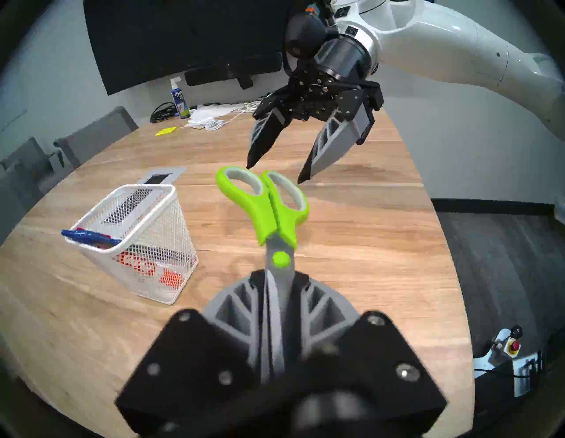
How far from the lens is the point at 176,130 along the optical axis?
0.835 m

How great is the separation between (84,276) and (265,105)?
1.205 feet

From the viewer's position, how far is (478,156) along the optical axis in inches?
40.73

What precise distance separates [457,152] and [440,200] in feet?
1.082

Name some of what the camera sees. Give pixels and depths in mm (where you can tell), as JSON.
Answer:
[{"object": "lime-green scissors", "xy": [268, 208], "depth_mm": 149}, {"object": "white mesh pen holder", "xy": [137, 244]}]

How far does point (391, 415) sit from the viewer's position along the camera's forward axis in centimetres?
3.9

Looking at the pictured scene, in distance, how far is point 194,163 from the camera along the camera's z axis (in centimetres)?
53.3

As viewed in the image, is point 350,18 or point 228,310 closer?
point 228,310

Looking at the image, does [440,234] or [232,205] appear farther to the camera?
[232,205]

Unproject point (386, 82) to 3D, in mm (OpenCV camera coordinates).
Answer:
(492, -631, 913)

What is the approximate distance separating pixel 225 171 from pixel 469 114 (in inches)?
52.63

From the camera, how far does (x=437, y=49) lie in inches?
7.83

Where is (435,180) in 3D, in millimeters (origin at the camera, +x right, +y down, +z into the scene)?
(921, -222, 1193)

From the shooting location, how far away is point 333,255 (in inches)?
10.24

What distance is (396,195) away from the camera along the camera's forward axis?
33.3 centimetres

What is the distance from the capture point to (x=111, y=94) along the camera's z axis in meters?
1.032

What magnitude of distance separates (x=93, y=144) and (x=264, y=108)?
3.405 feet
